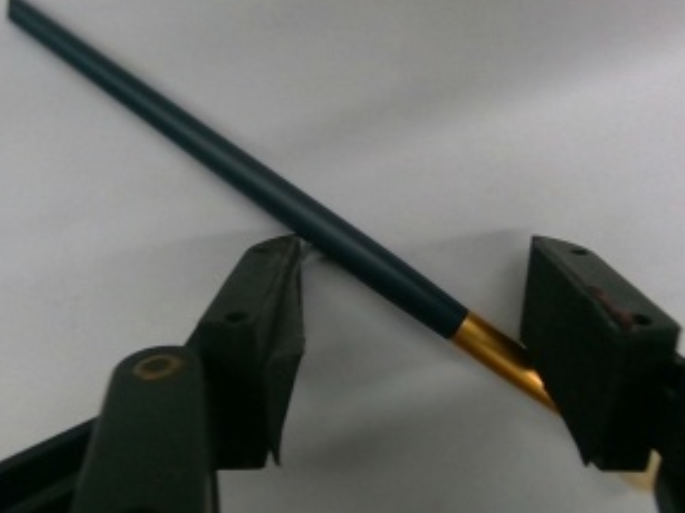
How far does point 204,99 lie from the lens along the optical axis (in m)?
0.104

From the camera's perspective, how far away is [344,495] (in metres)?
0.109

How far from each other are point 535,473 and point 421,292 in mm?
46

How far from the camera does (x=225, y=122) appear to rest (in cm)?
10.4

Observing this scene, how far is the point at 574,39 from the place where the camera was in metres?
0.101

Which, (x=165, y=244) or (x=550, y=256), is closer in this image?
(x=550, y=256)

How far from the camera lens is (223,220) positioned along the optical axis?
4.16 inches

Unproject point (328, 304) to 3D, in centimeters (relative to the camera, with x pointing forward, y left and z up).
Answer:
(10.6, 0.3, -1.0)

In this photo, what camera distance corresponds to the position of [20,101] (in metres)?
0.105

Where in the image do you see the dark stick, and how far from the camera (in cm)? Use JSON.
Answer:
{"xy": [242, 170], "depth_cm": 10.3}

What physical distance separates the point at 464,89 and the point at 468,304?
0.142ft

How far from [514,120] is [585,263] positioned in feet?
0.123

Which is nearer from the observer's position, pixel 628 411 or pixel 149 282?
pixel 628 411

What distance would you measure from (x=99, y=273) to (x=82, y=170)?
0.069 ft

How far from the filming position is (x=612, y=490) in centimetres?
10.7

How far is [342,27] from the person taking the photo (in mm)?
102

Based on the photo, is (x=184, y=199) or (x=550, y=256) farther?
(x=184, y=199)

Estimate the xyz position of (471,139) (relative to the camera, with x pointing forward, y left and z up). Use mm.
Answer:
(103, -26, 24)
